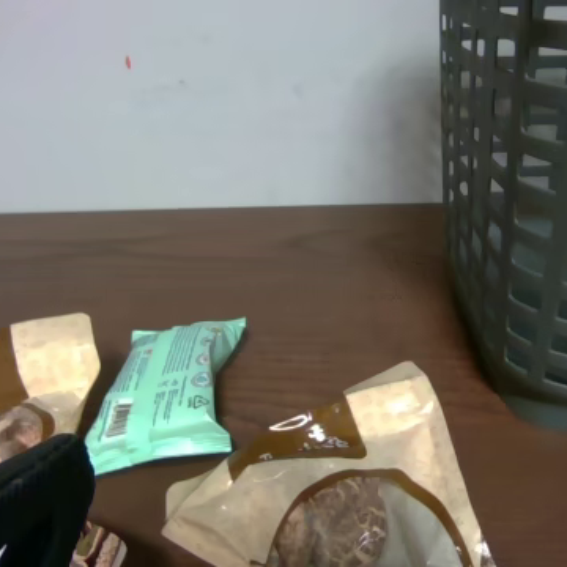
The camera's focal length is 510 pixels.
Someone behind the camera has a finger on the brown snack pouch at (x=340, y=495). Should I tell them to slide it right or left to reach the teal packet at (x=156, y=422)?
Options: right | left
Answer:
left
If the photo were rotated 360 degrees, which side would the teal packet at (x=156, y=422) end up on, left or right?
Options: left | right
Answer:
left
